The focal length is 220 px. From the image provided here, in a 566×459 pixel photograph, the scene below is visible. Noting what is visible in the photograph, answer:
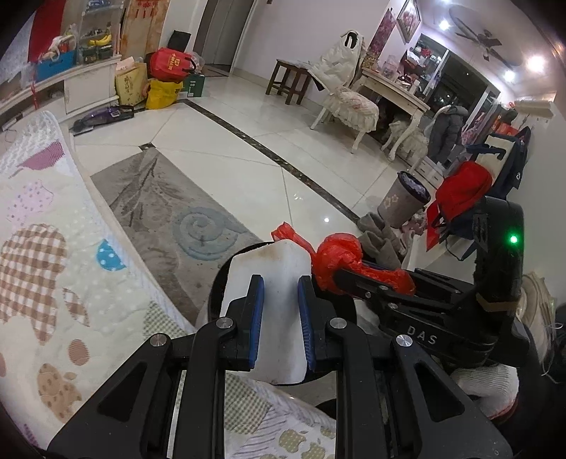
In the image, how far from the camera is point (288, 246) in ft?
0.435

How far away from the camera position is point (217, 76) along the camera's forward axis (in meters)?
2.409

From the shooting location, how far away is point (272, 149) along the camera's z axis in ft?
4.616

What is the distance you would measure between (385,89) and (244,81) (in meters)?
1.930

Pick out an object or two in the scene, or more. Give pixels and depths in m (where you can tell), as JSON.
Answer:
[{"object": "bed", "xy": [52, 268]}, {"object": "dining chair", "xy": [348, 102], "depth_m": 1.595}, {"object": "white foam block", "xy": [272, 279], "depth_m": 0.123}, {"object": "grey rug", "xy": [169, 212], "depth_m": 0.810}]

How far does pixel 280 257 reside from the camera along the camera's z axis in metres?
0.129

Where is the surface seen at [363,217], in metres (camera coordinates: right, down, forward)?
(0.475, -0.082, 1.179)

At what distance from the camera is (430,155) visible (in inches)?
81.24

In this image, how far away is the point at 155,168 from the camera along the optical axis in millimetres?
942

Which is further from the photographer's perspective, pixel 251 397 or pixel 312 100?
pixel 312 100

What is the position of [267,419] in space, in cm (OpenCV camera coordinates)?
(-0.8, 13.6, 11.4)

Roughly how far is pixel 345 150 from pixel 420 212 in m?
0.940

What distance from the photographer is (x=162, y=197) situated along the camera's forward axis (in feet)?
2.778

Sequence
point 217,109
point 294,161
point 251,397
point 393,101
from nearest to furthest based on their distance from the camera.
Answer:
1. point 251,397
2. point 294,161
3. point 217,109
4. point 393,101

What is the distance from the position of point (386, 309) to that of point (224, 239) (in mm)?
758

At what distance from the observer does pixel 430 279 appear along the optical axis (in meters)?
0.167

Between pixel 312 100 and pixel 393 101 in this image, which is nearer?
pixel 393 101

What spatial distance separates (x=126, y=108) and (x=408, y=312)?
1.887 m
